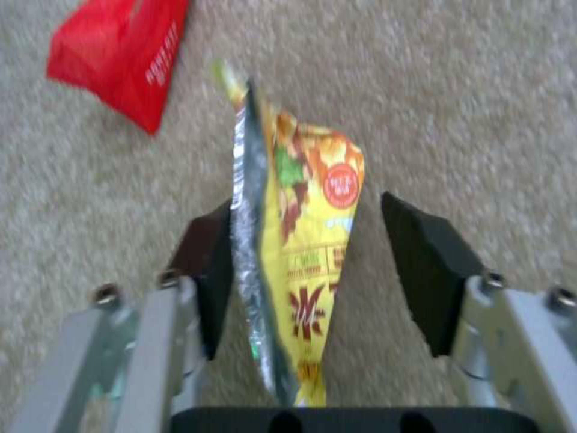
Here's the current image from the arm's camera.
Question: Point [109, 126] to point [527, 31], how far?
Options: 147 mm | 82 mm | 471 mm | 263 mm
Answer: 263 mm

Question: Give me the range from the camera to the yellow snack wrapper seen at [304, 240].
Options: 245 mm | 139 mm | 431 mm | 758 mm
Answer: 139 mm

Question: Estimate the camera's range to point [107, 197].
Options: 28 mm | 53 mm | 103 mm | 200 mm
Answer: 200 mm

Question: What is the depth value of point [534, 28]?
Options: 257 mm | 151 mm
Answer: 151 mm

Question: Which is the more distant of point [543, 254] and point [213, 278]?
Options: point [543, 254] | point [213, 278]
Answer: point [543, 254]

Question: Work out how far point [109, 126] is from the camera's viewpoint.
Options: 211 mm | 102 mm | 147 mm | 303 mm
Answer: 211 mm

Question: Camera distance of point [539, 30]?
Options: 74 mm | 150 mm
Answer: 150 mm

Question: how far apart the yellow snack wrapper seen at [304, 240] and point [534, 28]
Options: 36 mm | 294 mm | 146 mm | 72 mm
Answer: 146 mm

